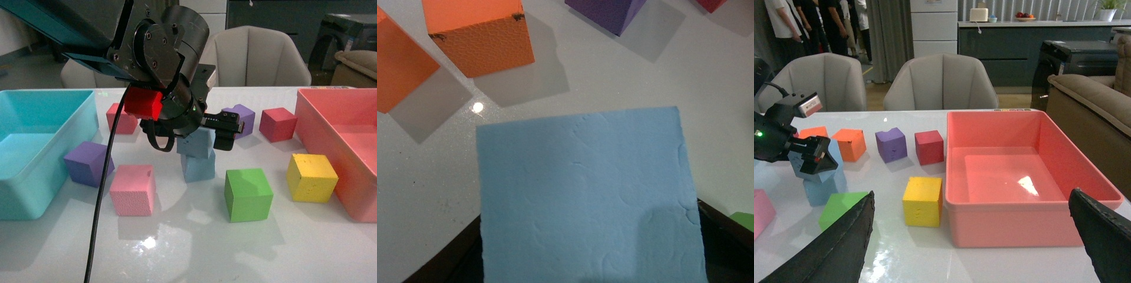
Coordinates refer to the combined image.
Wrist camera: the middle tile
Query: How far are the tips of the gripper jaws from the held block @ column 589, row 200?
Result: roughly 1.5 in
